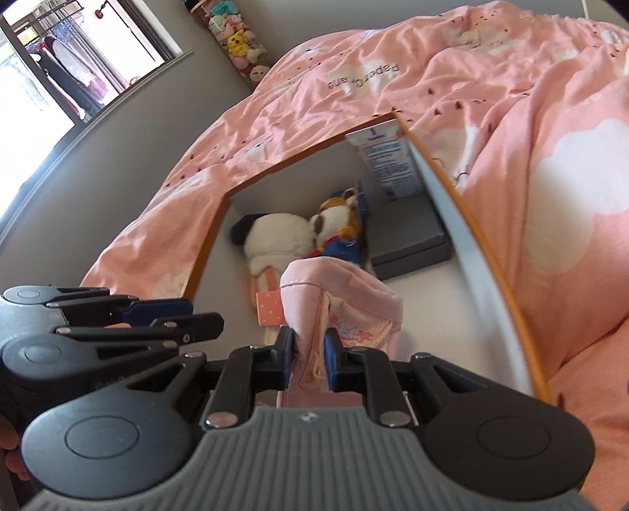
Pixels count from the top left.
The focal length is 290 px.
(1) How long would a straight line from the point at (514, 89) to the pink cloth at (341, 310) be (cm)? Answer in JSON.
Solution: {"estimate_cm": 48.8}
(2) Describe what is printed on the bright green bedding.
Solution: The bedding is pink rather than green, and it is printed with white cloud-like shapes, small dark marks and some lettering.
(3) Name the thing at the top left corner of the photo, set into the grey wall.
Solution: It is a window.
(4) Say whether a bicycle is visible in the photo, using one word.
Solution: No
(5) The pink cloth at (341, 310) or the point at (460, 172), which one's closer? Answer in JSON.
Solution: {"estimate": "pink cloth at (341, 310)"}
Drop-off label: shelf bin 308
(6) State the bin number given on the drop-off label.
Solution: Bin 308
